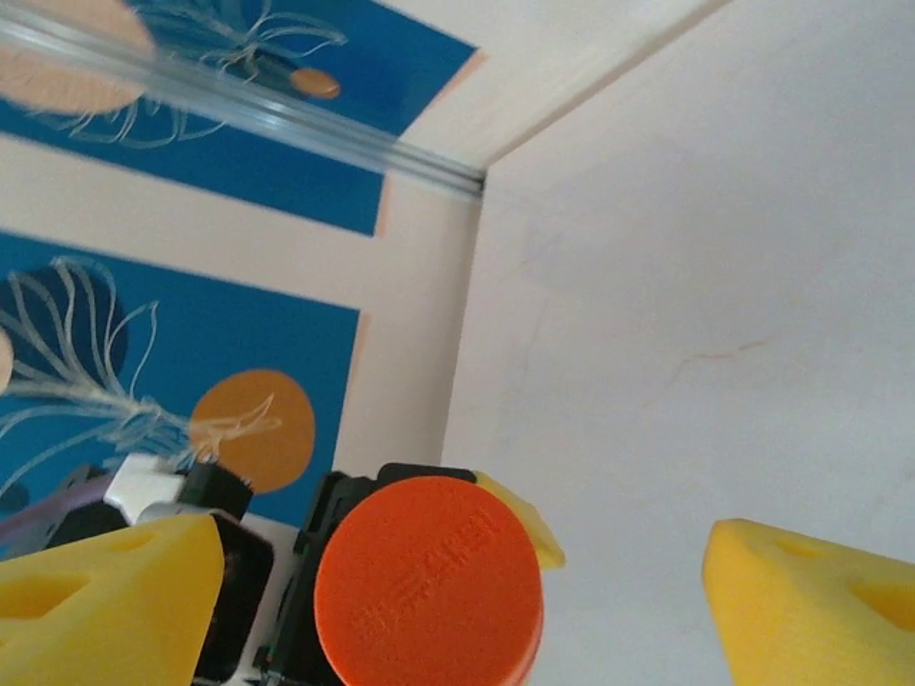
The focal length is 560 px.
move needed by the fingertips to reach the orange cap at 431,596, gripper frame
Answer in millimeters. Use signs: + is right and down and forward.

(-6, 28, 12)

